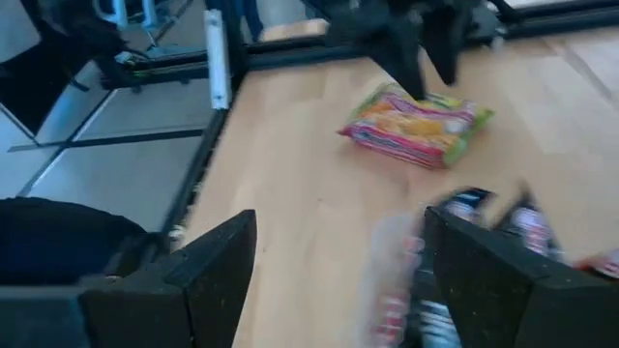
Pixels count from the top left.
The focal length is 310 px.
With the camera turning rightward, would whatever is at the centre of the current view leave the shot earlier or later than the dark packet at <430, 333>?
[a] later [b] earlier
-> b
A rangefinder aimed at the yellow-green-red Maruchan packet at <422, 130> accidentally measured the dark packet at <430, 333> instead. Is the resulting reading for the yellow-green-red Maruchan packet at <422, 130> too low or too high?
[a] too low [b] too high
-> a
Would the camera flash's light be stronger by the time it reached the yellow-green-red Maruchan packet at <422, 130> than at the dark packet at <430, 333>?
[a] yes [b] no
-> b
